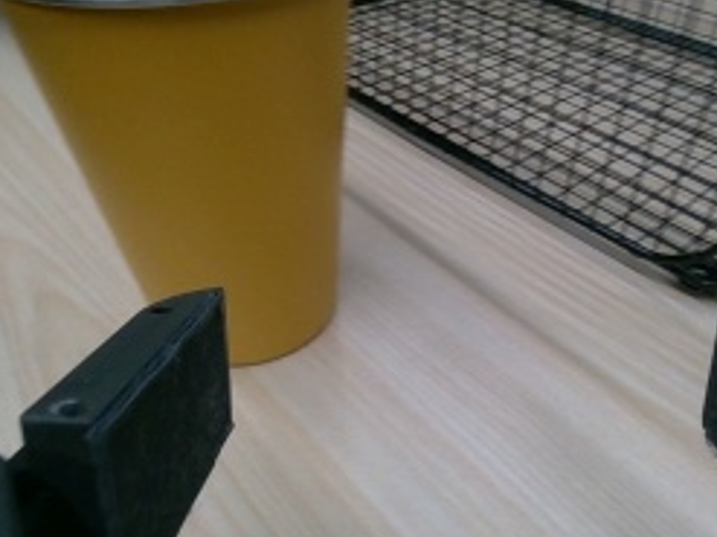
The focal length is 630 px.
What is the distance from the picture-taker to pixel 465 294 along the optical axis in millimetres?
217

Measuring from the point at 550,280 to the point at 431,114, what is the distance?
129 mm

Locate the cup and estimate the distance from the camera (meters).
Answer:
(184, 132), 0.138 meters

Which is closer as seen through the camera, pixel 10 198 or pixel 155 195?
pixel 155 195

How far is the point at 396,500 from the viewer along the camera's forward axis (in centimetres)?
15.9

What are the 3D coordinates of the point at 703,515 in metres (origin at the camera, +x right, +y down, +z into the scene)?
(0.087, 0.062, 0.151)

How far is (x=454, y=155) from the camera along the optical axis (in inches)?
10.91

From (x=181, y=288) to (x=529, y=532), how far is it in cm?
11.0

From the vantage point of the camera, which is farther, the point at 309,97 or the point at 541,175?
the point at 541,175

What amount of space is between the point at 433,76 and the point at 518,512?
0.257 meters

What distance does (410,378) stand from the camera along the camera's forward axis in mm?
190

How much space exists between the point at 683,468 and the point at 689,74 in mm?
267

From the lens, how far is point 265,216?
6.31 inches

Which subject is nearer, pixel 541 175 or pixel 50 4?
pixel 50 4

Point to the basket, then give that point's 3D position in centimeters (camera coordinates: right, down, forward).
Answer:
[663,88], at (16.4, -9.7, 32.9)

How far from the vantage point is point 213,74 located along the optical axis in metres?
0.130

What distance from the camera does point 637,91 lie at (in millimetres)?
328

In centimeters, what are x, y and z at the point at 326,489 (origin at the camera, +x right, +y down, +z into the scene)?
(-0.8, 5.7, 16.3)

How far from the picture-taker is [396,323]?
0.682ft
